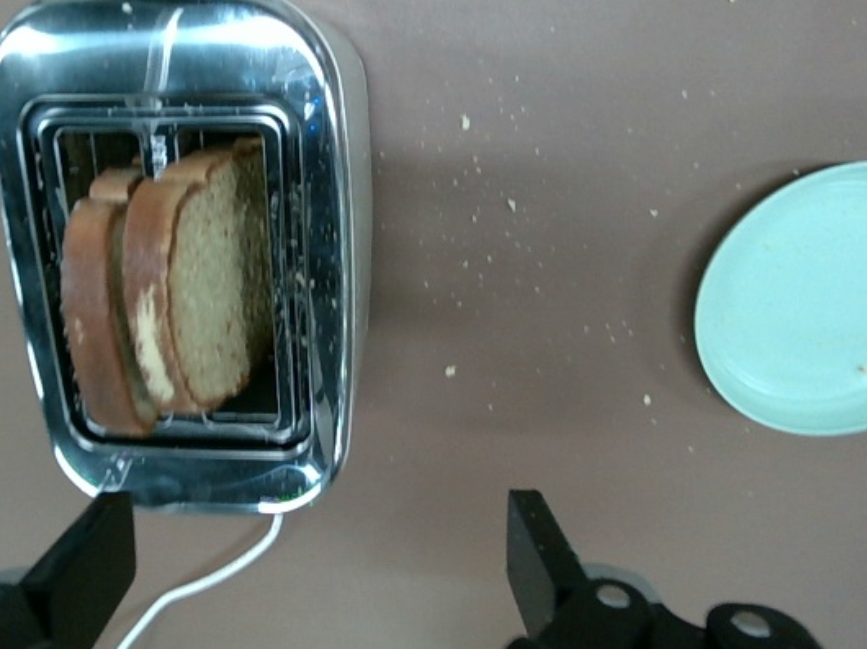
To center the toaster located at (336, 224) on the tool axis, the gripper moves 1 mm left and 69 mm up.
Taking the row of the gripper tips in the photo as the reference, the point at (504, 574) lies below it.
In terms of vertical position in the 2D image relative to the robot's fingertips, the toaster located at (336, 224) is further up.
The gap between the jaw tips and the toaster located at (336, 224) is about 129 mm.
